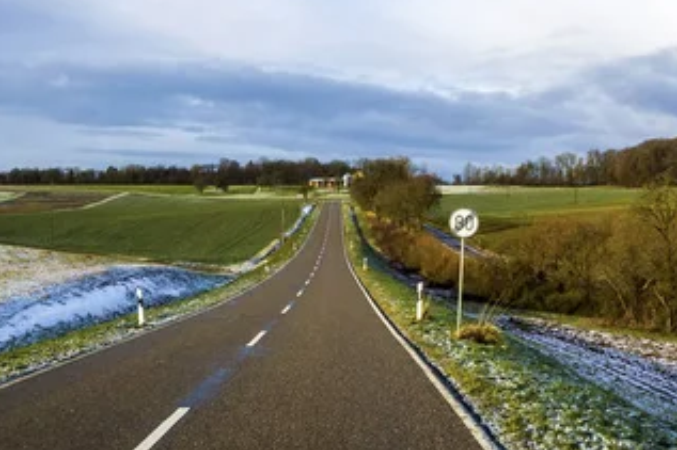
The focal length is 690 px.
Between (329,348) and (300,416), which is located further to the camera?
(329,348)

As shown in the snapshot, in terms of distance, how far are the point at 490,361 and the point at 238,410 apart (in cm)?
557

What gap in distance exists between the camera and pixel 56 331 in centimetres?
1979

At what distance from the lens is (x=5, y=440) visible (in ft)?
22.9

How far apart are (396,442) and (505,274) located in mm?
33577

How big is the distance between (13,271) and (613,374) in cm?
2379

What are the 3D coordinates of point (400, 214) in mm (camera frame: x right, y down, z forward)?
(6213, -1110, 70103)

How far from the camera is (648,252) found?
3057 cm

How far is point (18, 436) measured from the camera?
7145 millimetres

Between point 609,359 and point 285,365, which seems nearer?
point 285,365

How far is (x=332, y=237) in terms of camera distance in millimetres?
74896

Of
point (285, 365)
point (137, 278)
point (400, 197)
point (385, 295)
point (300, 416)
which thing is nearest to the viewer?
point (300, 416)

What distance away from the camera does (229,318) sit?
61.8ft

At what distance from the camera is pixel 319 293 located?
27479 millimetres

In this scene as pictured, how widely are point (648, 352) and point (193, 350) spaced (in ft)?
48.3

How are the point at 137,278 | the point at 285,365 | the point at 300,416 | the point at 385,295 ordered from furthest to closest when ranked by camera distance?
the point at 137,278
the point at 385,295
the point at 285,365
the point at 300,416

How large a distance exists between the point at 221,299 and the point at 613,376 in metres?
14.2

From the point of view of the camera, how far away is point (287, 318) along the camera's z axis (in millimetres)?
18688

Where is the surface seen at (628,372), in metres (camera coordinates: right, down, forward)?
(6.87, 3.47, 16.80)

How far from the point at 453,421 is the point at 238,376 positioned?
12.1ft

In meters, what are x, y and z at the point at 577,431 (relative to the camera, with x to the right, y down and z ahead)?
(2.56, 2.21, 7.65)

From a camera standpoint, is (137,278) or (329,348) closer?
(329,348)

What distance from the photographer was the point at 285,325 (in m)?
17.2
